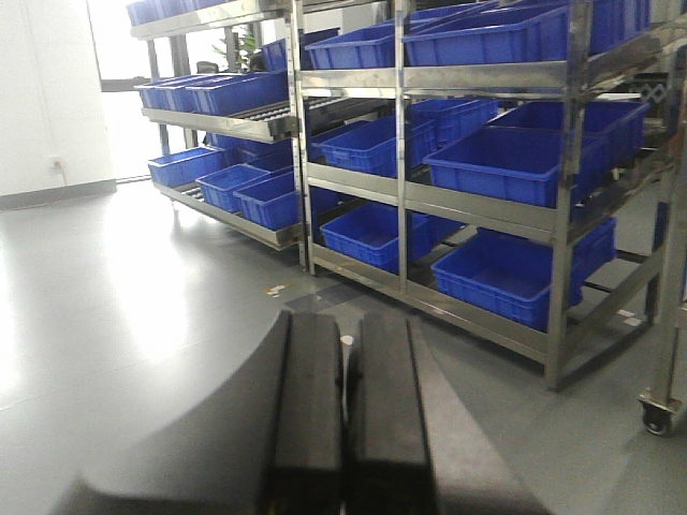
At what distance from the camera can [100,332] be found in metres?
2.248

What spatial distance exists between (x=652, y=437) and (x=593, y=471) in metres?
0.232

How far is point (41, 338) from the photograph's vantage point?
7.254 feet

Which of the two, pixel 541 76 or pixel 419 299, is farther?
pixel 419 299

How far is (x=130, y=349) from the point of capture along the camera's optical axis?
2093 millimetres

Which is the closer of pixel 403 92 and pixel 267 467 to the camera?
pixel 267 467

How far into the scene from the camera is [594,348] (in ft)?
6.176

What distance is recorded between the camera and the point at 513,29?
54.78 inches

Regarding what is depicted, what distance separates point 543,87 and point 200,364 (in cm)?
146.8

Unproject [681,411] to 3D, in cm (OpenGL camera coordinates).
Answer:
(95.7, -48.8, -146.1)

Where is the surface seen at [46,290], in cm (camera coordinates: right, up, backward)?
(-143.1, -28.6, -269.3)

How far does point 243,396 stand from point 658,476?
5.281ft

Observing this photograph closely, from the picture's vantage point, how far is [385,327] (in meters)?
0.102

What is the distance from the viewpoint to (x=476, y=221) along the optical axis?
5.482 ft

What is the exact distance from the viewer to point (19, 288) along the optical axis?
2707mm

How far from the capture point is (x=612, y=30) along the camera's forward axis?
1412mm

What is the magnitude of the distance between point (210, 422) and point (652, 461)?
5.411 feet

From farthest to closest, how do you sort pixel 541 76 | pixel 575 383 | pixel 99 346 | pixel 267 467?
1. pixel 99 346
2. pixel 575 383
3. pixel 541 76
4. pixel 267 467

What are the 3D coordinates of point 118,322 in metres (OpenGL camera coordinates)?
(-0.922, -0.387, -2.315)

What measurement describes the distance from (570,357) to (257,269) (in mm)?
1581

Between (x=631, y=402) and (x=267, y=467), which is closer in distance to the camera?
(x=267, y=467)

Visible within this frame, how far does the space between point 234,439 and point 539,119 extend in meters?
2.101

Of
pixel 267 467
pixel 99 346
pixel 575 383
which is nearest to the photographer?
pixel 267 467
